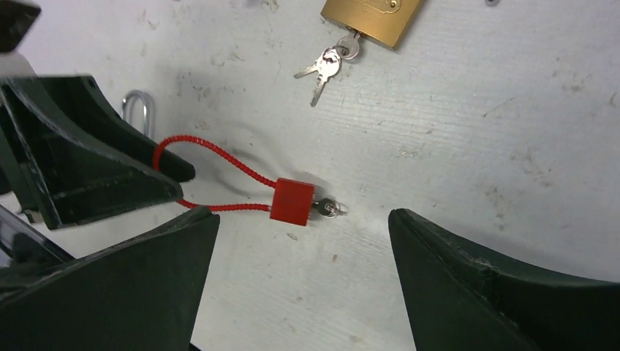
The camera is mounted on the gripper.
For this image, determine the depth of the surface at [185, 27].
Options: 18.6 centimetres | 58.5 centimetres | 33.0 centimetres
33.0 centimetres
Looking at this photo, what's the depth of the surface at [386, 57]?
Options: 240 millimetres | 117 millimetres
240 millimetres
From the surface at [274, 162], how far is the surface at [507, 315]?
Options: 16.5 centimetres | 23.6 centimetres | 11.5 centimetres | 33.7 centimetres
23.6 centimetres
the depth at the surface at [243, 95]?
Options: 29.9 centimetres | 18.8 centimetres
29.9 centimetres
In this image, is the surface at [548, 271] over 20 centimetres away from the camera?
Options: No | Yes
No
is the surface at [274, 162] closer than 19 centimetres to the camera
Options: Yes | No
No
